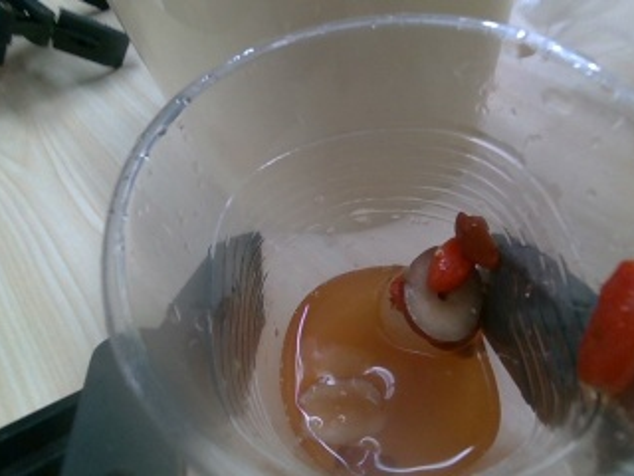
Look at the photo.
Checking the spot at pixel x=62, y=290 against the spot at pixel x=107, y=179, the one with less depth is the spot at pixel x=62, y=290.
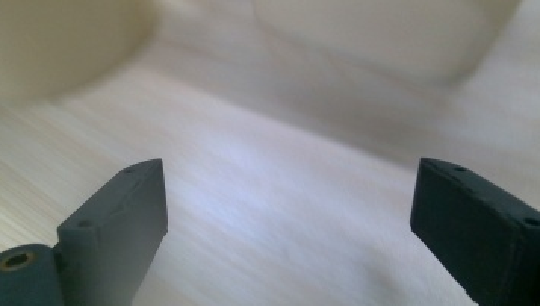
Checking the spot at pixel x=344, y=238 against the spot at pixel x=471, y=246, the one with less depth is the spot at pixel x=471, y=246.
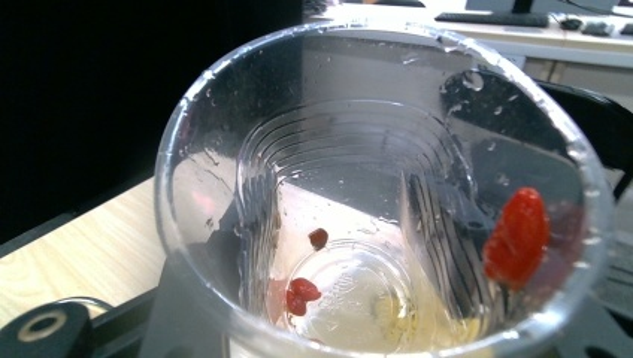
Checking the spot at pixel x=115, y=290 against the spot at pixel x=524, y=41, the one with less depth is the spot at pixel x=115, y=290.
